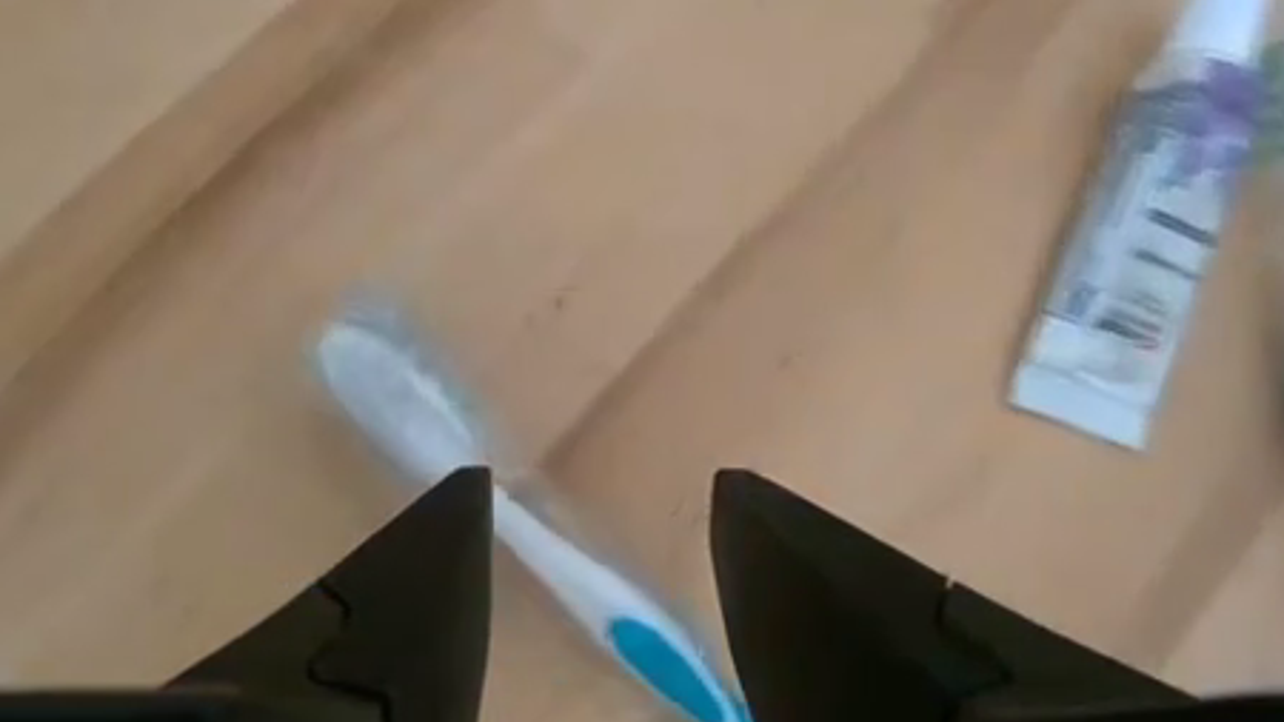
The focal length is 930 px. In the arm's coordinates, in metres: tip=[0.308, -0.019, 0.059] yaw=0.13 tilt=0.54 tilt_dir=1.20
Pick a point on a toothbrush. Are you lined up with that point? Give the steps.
Toothbrush: pixel (406, 406)
Going straight down, the gripper lands at: (483, 499)
Gap right in the picture ≈ -0.017 m
Gap up in the picture ≈ 0.016 m
Picture right, in the arm's axes = (cos(yaw), sin(yaw)) = (cos(0.13), sin(0.13)) = (0.992, 0.130)
Picture up, in the arm's axes = (-sin(yaw), cos(yaw)) = (-0.130, 0.992)
Move = gap right × picture right + gap up × picture up = -0.017 × (0.992, 0.130) + 0.016 × (-0.130, 0.992) = (-0.019, 0.014) m
New position = tip + move = (0.308, -0.019) + (-0.019, 0.014) = (0.289, -0.005) m
Distance to move = √((-0.019)² + 0.014²) = 0.024 m
Lined up (within 0.02 m)? 0.024 ≥ 0.02, so no
